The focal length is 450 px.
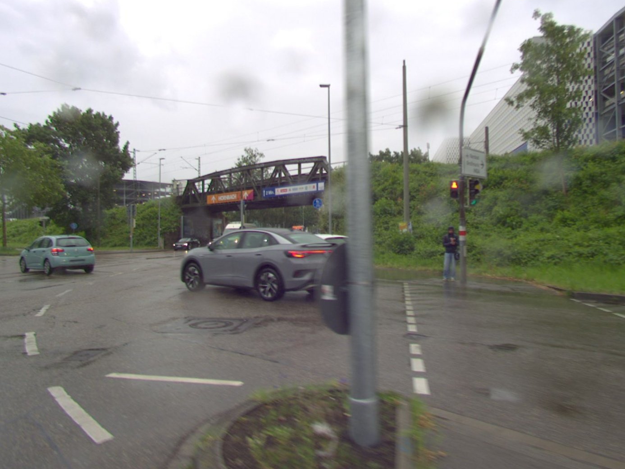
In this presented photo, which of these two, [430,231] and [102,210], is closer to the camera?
[430,231]

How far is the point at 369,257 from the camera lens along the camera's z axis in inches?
111

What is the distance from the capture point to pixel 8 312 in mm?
8386

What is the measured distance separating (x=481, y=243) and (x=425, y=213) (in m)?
7.78

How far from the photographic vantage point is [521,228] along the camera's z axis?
20.3 meters

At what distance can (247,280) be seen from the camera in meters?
10.3

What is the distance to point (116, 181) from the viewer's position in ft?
181

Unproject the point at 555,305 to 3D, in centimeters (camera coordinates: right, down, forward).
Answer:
(835, 236, 1543)

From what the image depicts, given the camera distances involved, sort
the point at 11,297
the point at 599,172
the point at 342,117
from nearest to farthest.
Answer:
the point at 342,117
the point at 11,297
the point at 599,172

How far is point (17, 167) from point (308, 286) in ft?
148

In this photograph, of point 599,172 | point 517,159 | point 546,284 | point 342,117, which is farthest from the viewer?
point 517,159

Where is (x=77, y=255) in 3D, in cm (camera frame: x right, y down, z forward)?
(-866, 73, 1674)

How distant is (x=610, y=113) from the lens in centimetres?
6113

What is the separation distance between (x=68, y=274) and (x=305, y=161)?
2876cm

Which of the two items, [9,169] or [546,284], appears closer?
[546,284]

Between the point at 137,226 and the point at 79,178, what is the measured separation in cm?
869

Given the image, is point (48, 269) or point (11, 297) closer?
point (11, 297)

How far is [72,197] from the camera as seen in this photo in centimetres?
5384

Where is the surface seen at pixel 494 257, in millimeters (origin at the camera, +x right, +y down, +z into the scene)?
(6957, 840, 17161)

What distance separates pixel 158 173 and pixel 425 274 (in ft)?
135

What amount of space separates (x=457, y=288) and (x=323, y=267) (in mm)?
7090

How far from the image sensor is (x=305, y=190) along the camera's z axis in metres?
42.4

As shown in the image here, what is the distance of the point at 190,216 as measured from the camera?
212 feet
